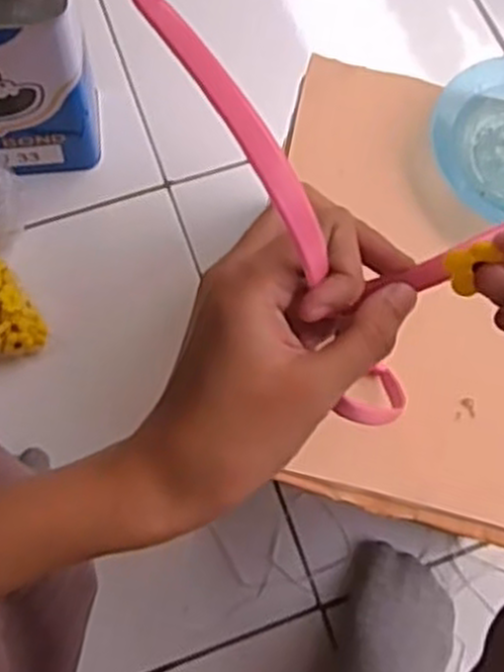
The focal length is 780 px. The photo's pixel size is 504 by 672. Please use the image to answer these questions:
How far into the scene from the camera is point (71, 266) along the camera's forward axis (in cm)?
76.3

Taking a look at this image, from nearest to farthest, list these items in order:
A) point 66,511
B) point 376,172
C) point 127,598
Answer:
point 66,511 → point 376,172 → point 127,598

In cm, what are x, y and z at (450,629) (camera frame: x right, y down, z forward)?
(15.2, 22.3, 66.5)

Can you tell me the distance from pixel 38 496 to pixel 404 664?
0.457 m

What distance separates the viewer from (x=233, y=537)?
67.7 cm

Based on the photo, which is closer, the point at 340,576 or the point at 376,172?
the point at 376,172

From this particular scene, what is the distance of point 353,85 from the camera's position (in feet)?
1.720

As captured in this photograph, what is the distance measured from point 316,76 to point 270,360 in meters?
0.328

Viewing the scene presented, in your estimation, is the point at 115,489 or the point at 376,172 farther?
the point at 376,172

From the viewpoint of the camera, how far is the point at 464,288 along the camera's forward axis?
26.1cm

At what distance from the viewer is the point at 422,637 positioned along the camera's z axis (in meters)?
0.653

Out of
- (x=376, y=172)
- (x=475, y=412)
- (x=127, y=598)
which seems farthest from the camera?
(x=127, y=598)

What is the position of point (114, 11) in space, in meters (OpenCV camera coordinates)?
(-0.152, -0.360, 0.818)

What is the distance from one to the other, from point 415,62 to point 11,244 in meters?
0.477

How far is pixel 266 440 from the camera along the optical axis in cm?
26.3

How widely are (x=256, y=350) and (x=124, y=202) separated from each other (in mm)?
547

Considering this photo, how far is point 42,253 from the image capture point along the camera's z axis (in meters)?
0.744

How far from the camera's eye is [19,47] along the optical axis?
0.554m

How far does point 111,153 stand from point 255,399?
0.555 meters

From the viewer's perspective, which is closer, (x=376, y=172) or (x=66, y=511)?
(x=66, y=511)

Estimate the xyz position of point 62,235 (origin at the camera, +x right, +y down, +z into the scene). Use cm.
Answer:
(-18.5, -10.0, 75.1)

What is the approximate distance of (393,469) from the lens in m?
0.467

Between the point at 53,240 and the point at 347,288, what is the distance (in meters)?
0.542
